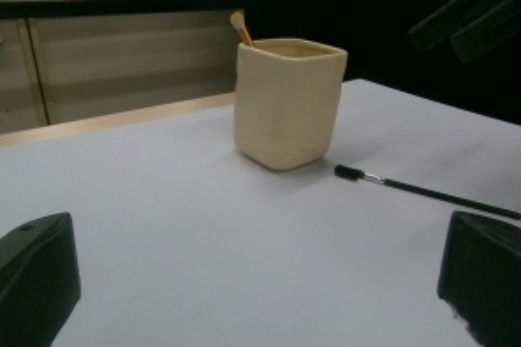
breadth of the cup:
97 mm
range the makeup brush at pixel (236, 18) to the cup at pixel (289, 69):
81 mm
